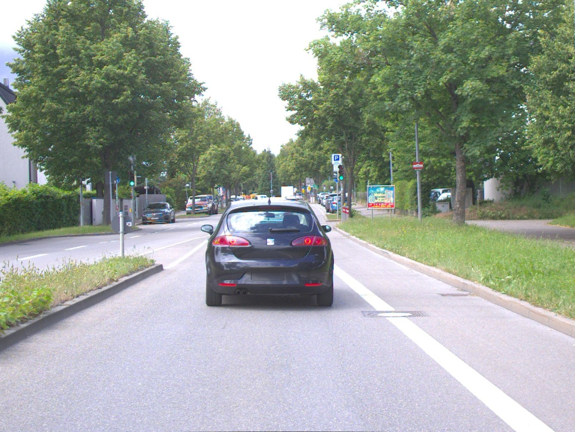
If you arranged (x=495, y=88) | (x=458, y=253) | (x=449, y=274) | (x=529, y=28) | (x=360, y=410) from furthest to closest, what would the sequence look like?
(x=529, y=28), (x=495, y=88), (x=458, y=253), (x=449, y=274), (x=360, y=410)

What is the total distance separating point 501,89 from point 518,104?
96.2 inches

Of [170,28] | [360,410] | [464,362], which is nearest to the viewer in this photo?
[360,410]

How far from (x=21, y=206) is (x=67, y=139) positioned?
29.6ft

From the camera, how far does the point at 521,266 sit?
69.9 feet

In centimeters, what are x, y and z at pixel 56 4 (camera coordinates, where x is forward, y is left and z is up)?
(5876, 1102, 1003)

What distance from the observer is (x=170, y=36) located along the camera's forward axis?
60725 mm

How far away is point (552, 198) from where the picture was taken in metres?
64.4

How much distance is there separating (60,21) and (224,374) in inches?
1974

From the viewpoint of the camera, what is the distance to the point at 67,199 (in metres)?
69.4

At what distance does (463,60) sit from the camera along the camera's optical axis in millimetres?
41391

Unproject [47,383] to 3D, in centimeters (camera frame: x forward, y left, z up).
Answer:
(1002, 196, -135)

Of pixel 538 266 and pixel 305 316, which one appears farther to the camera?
pixel 538 266

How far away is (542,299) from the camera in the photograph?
1604 cm

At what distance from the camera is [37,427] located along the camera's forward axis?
820 cm

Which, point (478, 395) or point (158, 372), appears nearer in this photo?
point (478, 395)

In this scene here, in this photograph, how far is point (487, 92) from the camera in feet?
132

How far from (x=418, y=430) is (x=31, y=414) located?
2711 millimetres

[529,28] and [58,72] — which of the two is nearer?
[529,28]

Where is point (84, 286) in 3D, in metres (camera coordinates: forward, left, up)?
(16.78, 2.77, -0.96)

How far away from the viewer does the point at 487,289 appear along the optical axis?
18.7 meters

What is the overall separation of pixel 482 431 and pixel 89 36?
173ft

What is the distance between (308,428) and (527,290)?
910 centimetres
